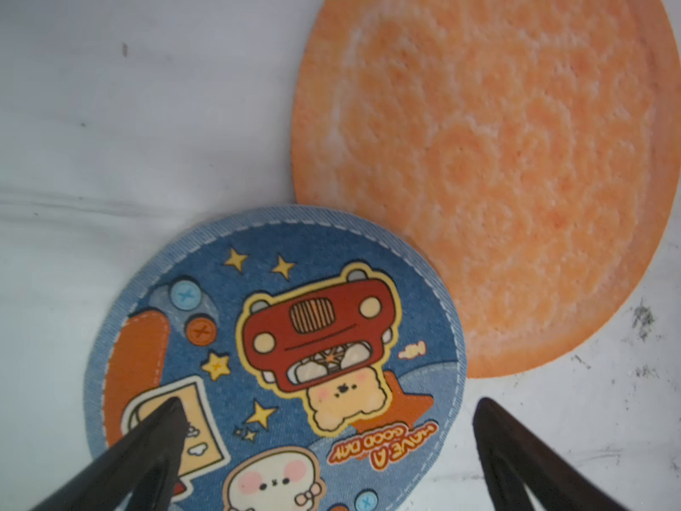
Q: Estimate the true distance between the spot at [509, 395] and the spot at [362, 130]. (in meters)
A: Roughly 0.164 meters.
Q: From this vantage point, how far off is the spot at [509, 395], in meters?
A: Depth: 0.172 meters.
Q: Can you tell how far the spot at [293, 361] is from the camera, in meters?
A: About 0.134 meters.
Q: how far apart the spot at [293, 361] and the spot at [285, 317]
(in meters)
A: approx 0.021 meters
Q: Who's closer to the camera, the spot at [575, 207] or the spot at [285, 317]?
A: The spot at [285, 317] is the nearer one.
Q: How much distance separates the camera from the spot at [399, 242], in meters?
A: Close to 0.131 meters.
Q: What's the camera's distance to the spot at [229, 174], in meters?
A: Estimated at 0.119 meters.
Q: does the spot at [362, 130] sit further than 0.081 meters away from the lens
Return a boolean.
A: true
